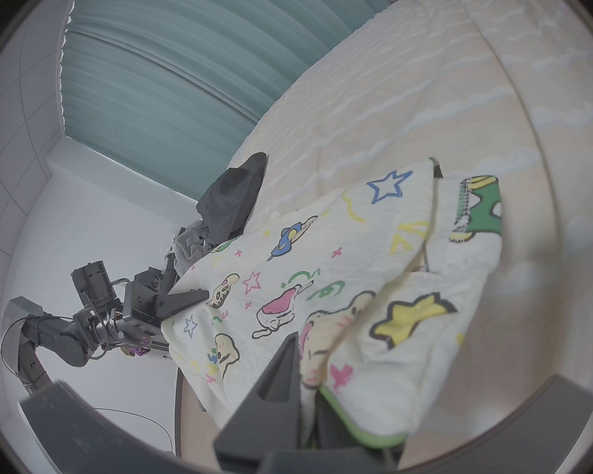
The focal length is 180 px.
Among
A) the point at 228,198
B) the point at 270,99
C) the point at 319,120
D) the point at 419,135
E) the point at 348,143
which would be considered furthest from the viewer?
the point at 270,99

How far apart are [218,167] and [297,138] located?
1908mm

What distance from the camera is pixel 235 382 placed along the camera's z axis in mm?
116

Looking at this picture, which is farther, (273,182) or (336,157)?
(273,182)

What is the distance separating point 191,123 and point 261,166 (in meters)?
1.60

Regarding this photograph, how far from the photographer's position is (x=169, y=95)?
3.699 feet

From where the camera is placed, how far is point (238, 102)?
4.153 feet

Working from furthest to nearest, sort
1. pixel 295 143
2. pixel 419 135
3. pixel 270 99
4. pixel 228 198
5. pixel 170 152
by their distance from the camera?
pixel 170 152 > pixel 270 99 > pixel 228 198 > pixel 295 143 > pixel 419 135

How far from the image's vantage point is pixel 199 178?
2.08m

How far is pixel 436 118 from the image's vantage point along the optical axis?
0.392ft

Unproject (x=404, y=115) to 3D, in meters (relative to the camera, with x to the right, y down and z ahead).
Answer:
(0.115, -0.133, 0.152)

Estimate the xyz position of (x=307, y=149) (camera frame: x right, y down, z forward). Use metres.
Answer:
(0.019, -0.155, 0.299)

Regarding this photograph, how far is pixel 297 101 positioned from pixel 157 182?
248.7 centimetres

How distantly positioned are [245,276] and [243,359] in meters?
0.09

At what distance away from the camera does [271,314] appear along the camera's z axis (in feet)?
0.47

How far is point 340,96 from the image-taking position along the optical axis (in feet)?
0.96

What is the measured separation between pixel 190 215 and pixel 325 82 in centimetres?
246.9

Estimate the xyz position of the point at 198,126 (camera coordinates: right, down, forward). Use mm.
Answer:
(-957, -1070, 1447)

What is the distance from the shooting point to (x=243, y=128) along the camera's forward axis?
1.48m

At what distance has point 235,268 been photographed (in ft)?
0.70

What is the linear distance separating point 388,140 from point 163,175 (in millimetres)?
2702

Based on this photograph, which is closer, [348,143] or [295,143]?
[348,143]

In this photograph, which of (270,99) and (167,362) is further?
(167,362)
